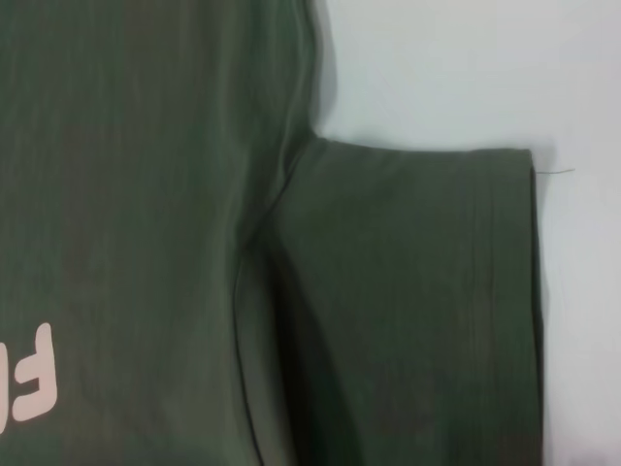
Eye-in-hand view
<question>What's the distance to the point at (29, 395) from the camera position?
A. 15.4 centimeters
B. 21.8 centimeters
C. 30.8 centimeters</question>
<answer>C. 30.8 centimeters</answer>
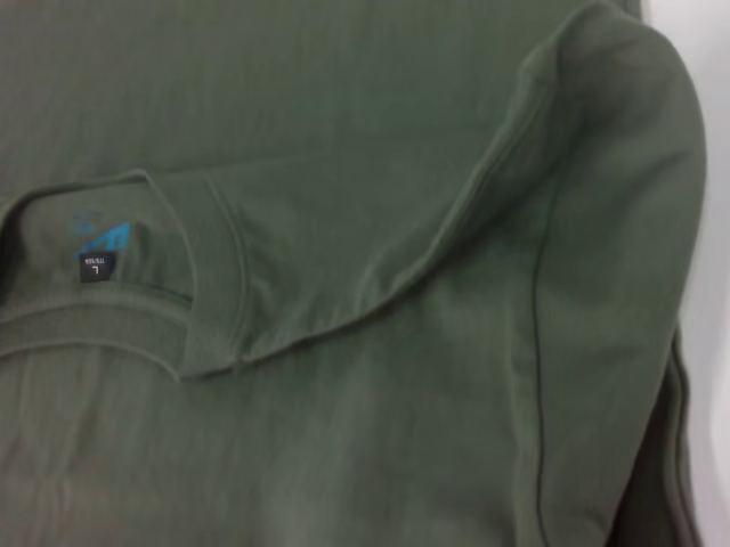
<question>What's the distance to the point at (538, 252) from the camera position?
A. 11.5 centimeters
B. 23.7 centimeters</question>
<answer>B. 23.7 centimeters</answer>
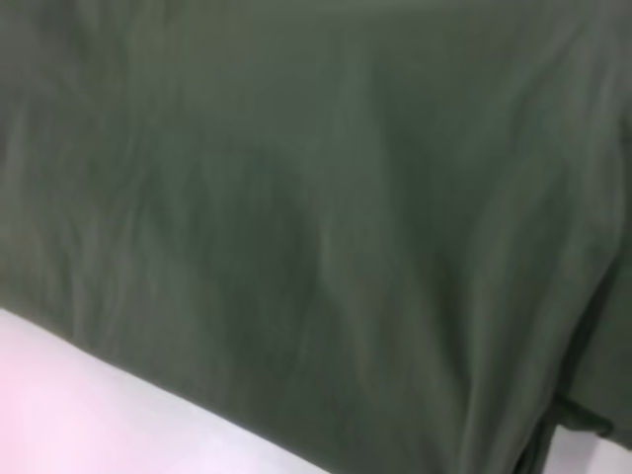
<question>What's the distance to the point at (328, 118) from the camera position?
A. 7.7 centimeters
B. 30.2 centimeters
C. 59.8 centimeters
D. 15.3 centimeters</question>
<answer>B. 30.2 centimeters</answer>
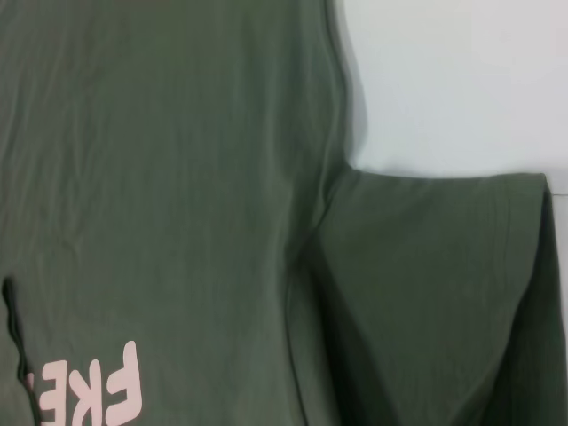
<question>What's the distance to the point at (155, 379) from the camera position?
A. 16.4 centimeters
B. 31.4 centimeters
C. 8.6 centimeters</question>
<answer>B. 31.4 centimeters</answer>
